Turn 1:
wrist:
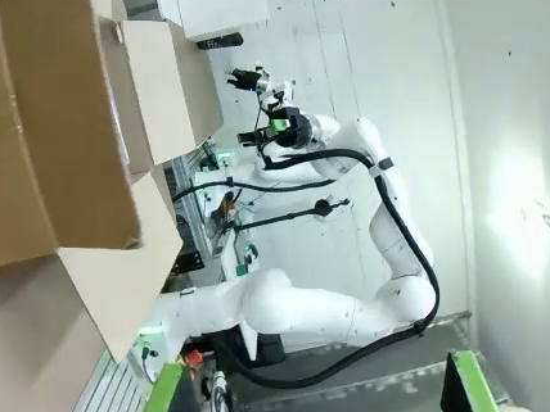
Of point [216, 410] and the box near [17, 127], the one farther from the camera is point [216, 410].
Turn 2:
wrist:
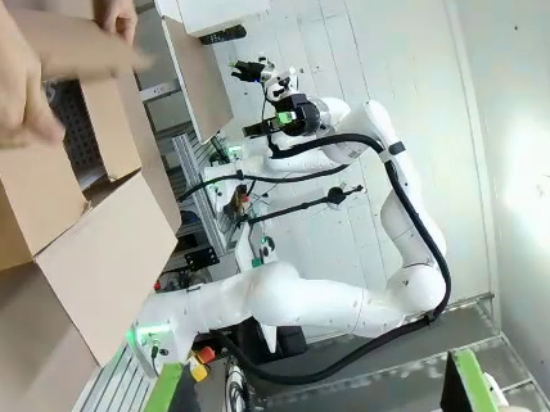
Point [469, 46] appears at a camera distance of 3.111 meters.
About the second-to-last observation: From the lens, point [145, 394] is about 0.997 meters away.
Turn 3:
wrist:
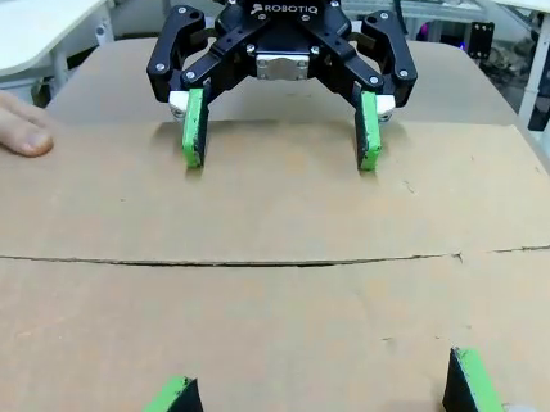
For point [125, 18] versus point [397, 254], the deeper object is point [125, 18].
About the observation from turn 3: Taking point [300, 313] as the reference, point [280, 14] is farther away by 0.072 meters.
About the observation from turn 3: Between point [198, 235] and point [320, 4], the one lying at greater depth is point [320, 4].
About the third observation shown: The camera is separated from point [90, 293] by 0.214 meters.
